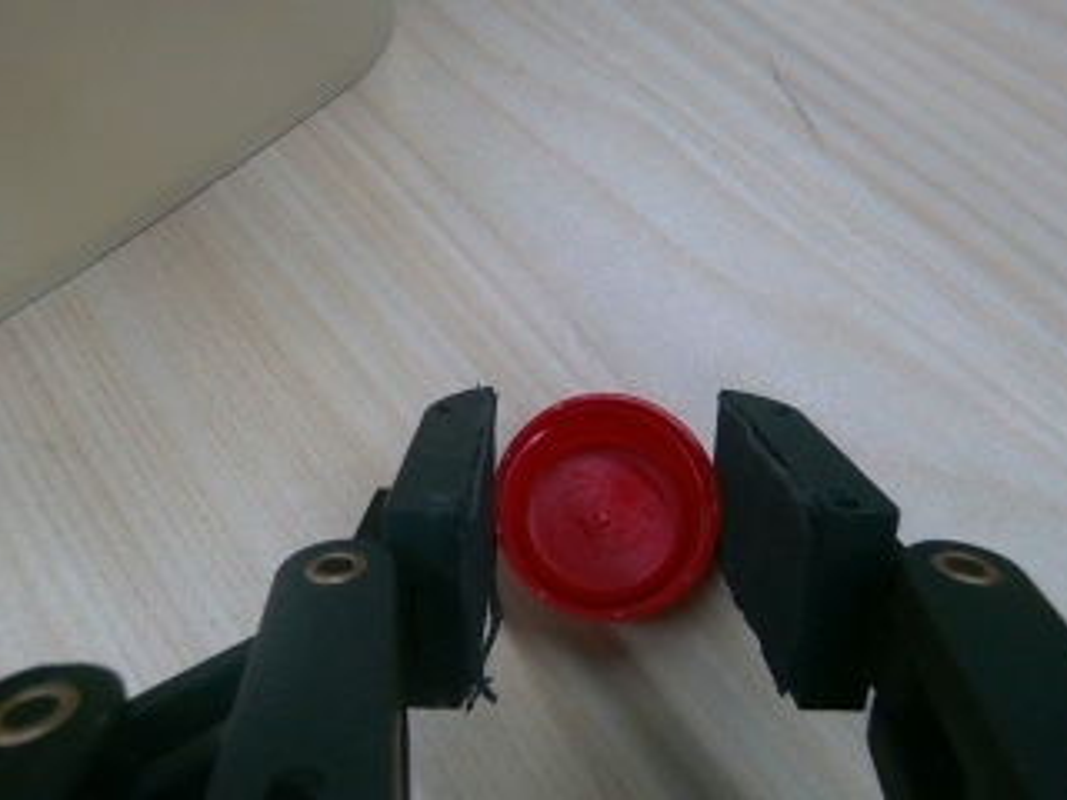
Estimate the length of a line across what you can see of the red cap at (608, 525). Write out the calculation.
Actual span ≈ 3.0 cm
Opposite edges: (608, 395), (608, 618)
Span in pixels = 618 - 395 = 223 px
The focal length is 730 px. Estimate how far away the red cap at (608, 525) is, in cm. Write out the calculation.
Depth = focal length × actual span / span in pixels = 730 × 3.0 / 223 = 9.8 cm
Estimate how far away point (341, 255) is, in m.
0.136
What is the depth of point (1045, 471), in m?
0.115
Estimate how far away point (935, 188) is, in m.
0.137
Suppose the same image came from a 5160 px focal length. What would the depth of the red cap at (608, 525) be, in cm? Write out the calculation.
Depth = focal length × actual span / span in pixels = 5160 × 3.0 / 223 = 69.4 cm
